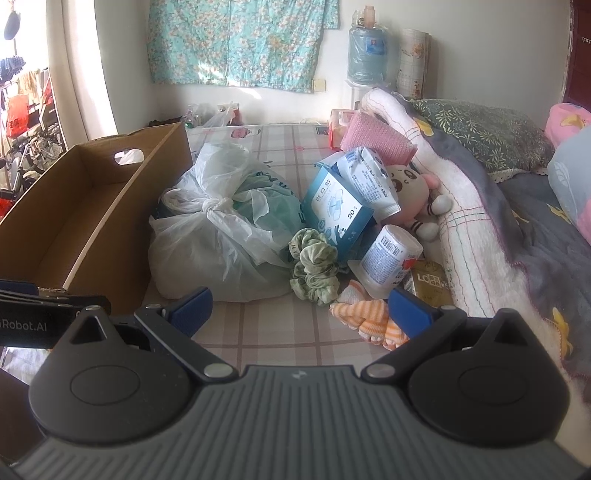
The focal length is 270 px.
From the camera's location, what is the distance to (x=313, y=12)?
1.465m

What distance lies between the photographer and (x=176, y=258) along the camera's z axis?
0.271 metres

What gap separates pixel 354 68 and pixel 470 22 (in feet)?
3.594

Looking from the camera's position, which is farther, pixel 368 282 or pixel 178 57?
pixel 178 57

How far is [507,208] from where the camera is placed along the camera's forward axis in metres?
0.308

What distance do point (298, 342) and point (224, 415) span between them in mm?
238

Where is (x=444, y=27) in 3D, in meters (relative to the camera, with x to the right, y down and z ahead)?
(1.053, -1.462, 1.414)

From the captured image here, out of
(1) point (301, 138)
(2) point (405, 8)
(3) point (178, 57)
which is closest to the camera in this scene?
(1) point (301, 138)

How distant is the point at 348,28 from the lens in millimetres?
1537

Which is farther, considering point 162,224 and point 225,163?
point 225,163

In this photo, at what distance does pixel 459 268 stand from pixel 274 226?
21.8 centimetres

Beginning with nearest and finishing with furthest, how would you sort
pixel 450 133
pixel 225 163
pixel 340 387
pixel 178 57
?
pixel 340 387 → pixel 225 163 → pixel 450 133 → pixel 178 57

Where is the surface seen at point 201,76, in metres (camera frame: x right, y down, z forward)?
(-0.733, -1.124, 1.740)

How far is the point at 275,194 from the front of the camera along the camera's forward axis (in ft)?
1.054

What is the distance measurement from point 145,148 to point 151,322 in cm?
50.6

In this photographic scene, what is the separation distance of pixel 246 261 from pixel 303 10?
191.9cm

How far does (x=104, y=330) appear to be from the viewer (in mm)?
63

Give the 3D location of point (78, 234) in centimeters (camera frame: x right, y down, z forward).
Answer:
(-41.1, 1.3, 39.0)

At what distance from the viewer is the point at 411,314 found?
4.17 inches

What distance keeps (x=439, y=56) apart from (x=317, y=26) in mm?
920

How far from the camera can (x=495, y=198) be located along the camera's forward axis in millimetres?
313

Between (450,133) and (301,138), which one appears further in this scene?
(301,138)

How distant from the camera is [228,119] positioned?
5.625ft
